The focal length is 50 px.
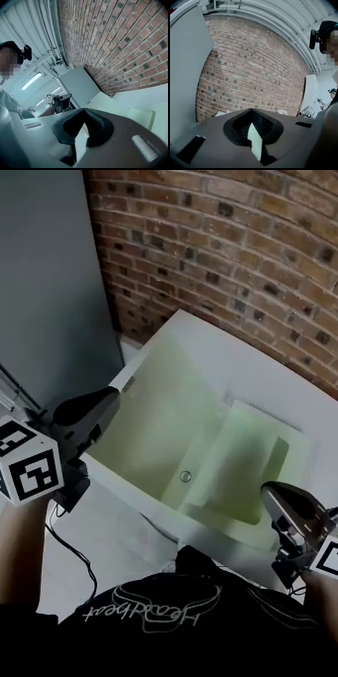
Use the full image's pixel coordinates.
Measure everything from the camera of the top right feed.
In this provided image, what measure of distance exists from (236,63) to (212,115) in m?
0.743

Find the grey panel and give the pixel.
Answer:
(174, 75)

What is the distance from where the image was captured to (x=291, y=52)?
92.9cm

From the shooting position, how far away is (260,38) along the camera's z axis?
668mm

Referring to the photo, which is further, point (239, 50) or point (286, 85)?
point (286, 85)

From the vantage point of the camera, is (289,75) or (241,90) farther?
(289,75)

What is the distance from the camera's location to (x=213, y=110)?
474 millimetres

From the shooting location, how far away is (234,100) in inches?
22.12

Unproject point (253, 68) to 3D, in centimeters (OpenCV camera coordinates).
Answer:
(-0.6, -20.1, 63.3)

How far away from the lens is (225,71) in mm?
528

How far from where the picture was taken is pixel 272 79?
72.5cm

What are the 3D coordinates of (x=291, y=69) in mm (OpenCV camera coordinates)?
(796, -308, 883)

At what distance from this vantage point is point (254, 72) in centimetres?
63.6

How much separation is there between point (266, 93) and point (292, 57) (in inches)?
43.24

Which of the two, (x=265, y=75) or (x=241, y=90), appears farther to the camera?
(x=265, y=75)

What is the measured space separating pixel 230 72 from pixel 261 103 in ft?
1.859

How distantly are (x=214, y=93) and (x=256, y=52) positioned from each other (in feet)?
2.568

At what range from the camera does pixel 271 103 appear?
0.723 meters
